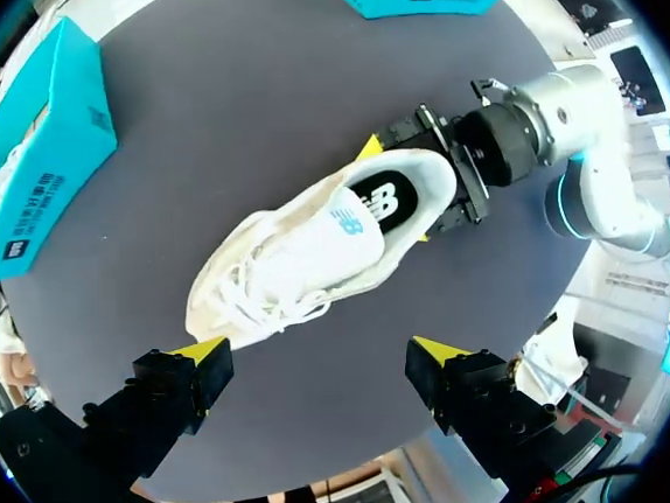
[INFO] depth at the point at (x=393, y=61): 269 millimeters.
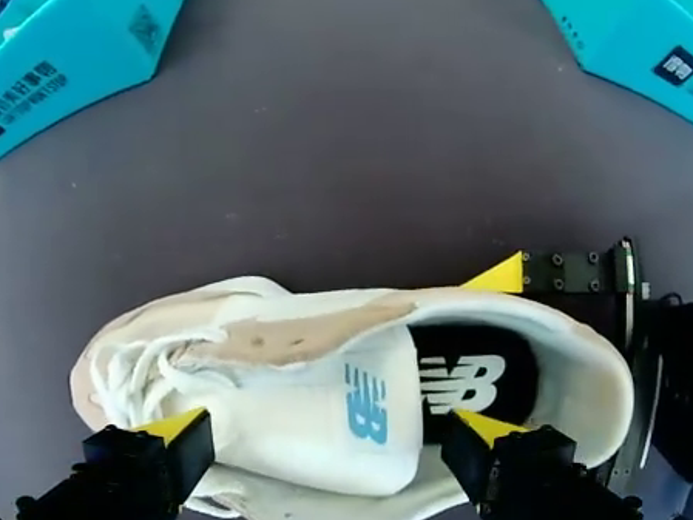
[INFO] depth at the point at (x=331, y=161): 209 millimeters.
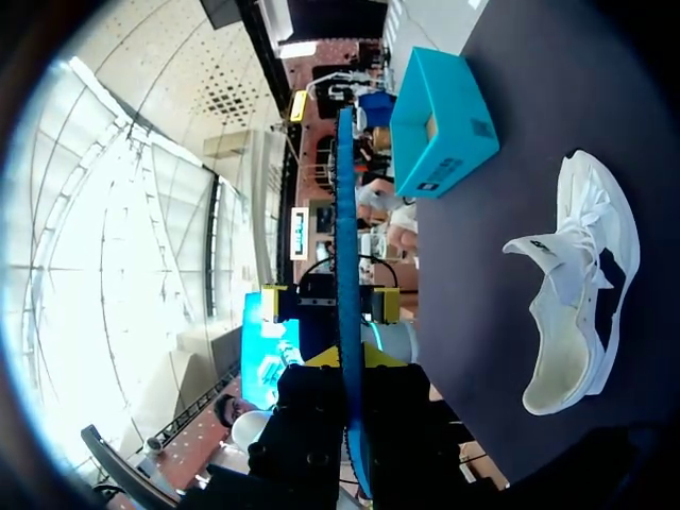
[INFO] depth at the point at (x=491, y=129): 324 millimeters.
